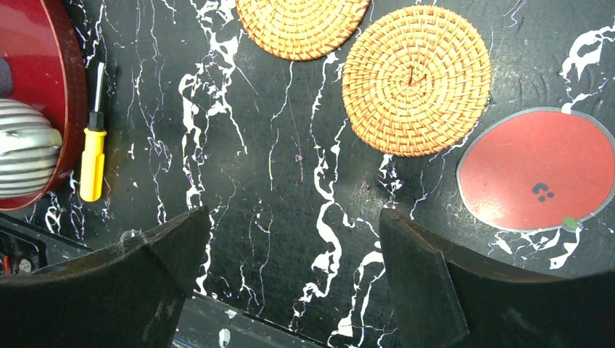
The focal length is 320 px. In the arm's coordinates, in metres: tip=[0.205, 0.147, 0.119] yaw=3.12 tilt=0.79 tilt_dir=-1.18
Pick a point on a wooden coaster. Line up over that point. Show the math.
Wooden coaster: pixel (417, 67)
Spot straight below the gripper: (347, 178)
Offset right in the picture ≈ 0.048 m
Offset up in the picture ≈ 0.080 m
Picture right, in the arm's axes = (cos(yaw), sin(yaw)) = (cos(3.12), sin(3.12)) = (-1.000, 0.022)
Picture up, in the arm's axes = (-sin(yaw), cos(yaw)) = (-0.022, -1.000)
Move = offset right * picture right + offset up * picture up = 0.048 * (-1.000, 0.022) + 0.080 * (-0.022, -1.000) = (-0.050, -0.079) m
New position = tip + move = (0.205, 0.147) + (-0.050, -0.079) = (0.155, 0.068) m
Distance to move = sqrt((-0.050)^2 + (-0.079)^2) = 0.093 m
Lined up already (within 0.02 m)? 0.093 >= 0.02, so no
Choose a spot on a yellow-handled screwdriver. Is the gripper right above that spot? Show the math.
Yellow-handled screwdriver: pixel (93, 157)
Spot straight below the gripper: (347, 178)
Offset right in the picture ≈ -0.264 m
Offset up in the picture ≈ 0.010 m
Picture right, in the arm's axes = (cos(yaw), sin(yaw)) = (cos(3.12), sin(3.12)) = (-1.000, 0.022)
Picture up, in the arm's axes = (-sin(yaw), cos(yaw)) = (-0.022, -1.000)
Move = offset right * picture right + offset up * picture up = -0.264 * (-1.000, 0.022) + 0.010 * (-0.022, -1.000) = (0.264, -0.016) m
New position = tip + move = (0.205, 0.147) + (0.264, -0.016) = (0.469, 0.131) m
Distance to move = sqrt(0.264^2 + (-0.016)^2) = 0.264 m
Lined up (within 0.02 m)? 0.264 >= 0.02, so no
